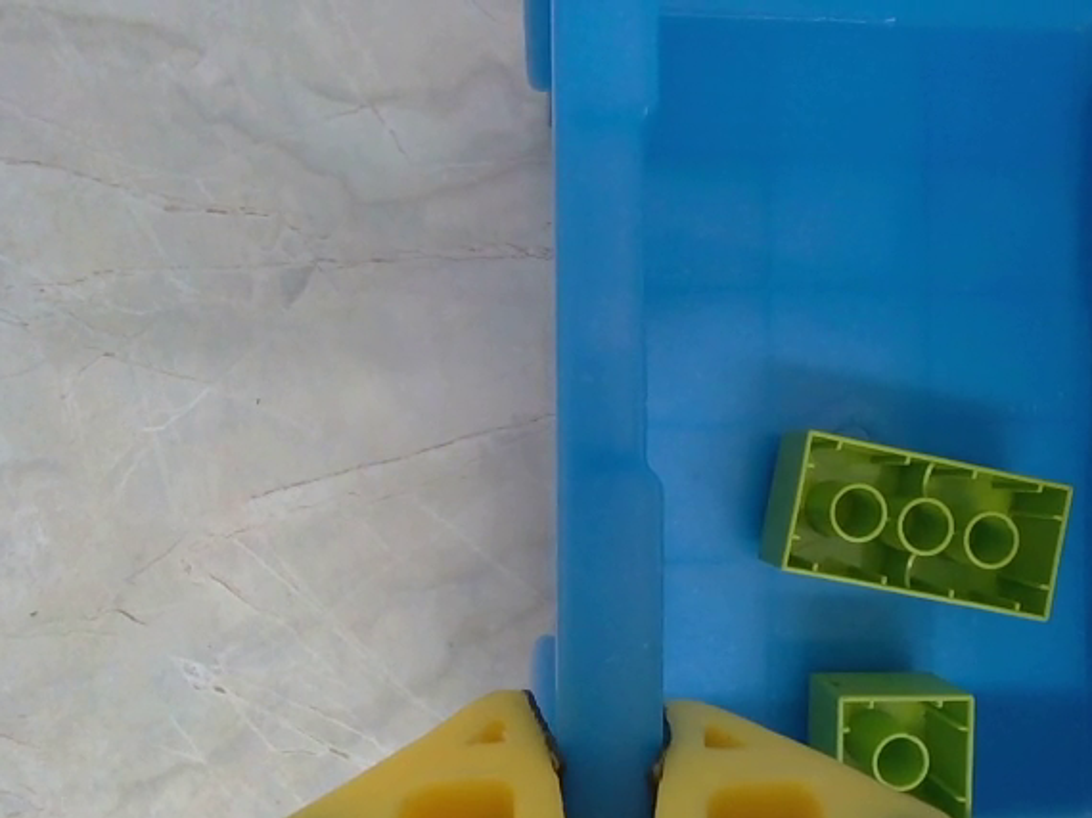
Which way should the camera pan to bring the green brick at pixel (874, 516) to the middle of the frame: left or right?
right

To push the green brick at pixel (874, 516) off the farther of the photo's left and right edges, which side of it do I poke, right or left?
right

